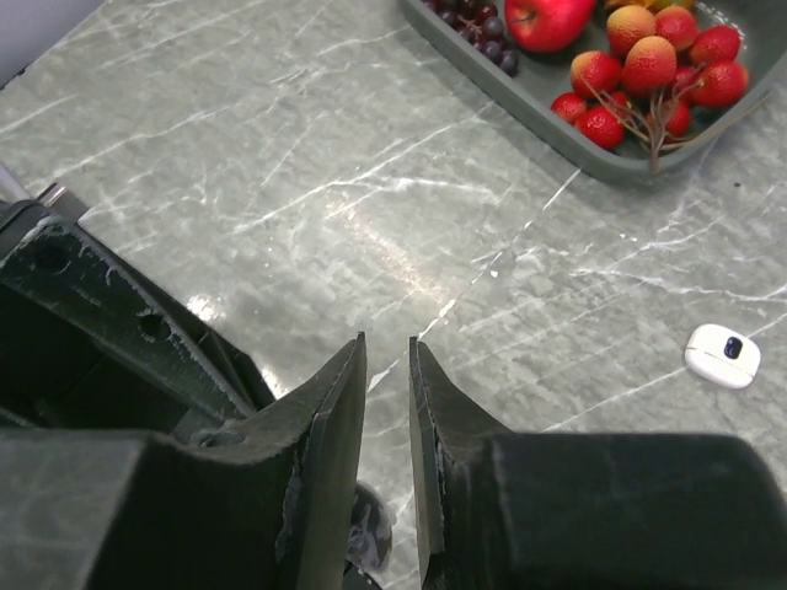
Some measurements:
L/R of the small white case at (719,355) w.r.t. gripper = right
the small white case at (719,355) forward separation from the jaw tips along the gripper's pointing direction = 0.13 meters
